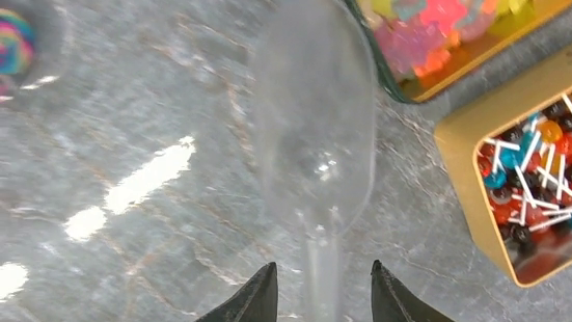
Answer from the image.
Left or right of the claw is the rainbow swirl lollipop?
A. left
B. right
A
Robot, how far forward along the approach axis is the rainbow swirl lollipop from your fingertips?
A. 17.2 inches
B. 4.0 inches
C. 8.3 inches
B
